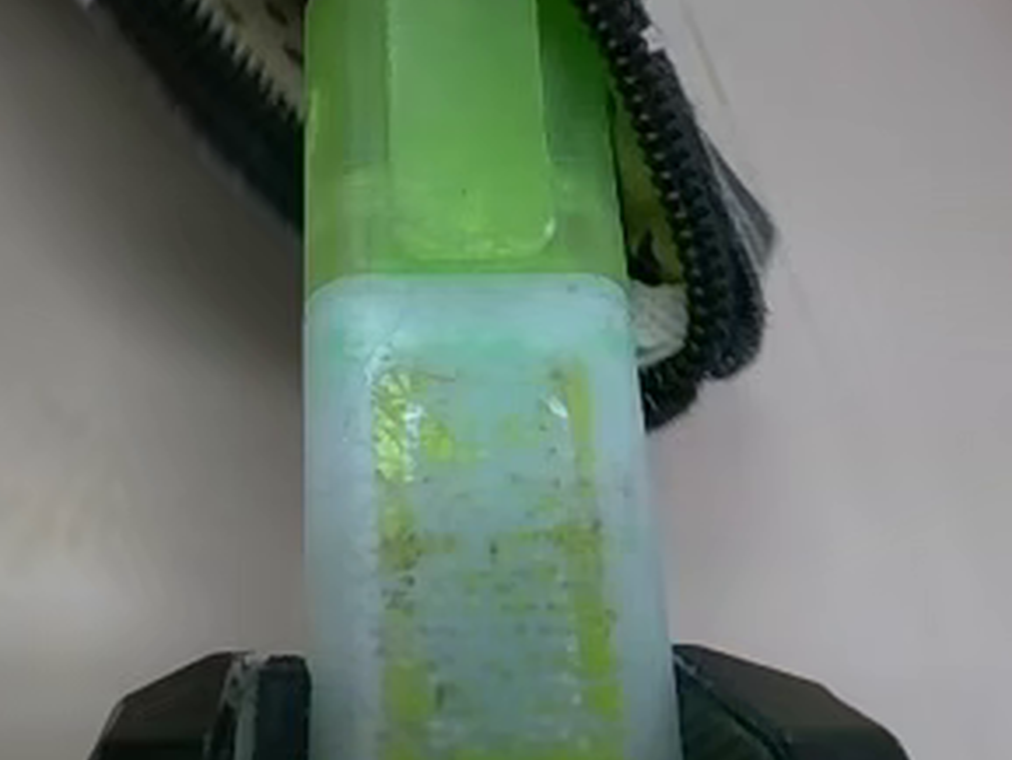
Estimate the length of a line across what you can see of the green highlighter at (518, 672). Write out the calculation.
Physical span: about 2.3 cm
Opposite edges: (315, 682), (668, 666)
Span in pixels = sqrt((668 - 315)^2 + (682 - 666)^2) = 353 px
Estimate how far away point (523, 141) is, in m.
0.103
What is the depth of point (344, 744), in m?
0.087
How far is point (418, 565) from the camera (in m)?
0.091
